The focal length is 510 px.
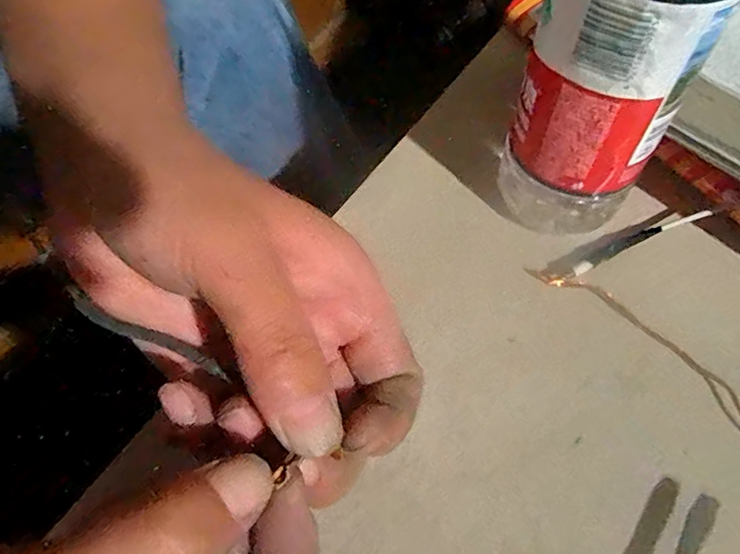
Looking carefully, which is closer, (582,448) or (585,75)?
(585,75)

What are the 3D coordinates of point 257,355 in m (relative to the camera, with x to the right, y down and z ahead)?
(-0.028, 0.020, 0.131)

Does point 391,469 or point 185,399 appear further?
point 391,469

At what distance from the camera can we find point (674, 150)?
25.9 cm

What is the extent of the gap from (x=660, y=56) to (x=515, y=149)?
7.6cm

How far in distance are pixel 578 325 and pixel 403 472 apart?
104 mm

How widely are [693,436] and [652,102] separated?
13.4 cm

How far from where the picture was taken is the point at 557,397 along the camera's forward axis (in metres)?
0.22

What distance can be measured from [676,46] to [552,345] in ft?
0.42

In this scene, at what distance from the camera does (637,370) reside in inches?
8.61

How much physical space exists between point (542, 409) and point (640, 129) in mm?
120

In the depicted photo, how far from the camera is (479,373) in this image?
0.737 ft

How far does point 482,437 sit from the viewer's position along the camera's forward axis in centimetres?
21.0

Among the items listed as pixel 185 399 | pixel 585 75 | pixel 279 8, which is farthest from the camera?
pixel 279 8

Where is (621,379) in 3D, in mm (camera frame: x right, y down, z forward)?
(110, 45, 218)

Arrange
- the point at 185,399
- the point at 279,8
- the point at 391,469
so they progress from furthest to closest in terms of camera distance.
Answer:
the point at 279,8 → the point at 391,469 → the point at 185,399

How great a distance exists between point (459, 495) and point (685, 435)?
0.319 feet

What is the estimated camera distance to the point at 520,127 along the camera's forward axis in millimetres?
221

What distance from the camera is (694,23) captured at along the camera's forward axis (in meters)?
0.15

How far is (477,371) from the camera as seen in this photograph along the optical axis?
22.5cm

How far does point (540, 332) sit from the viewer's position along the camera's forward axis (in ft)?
0.76

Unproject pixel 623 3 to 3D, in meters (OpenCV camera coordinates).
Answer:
(0.077, -0.083, 0.151)
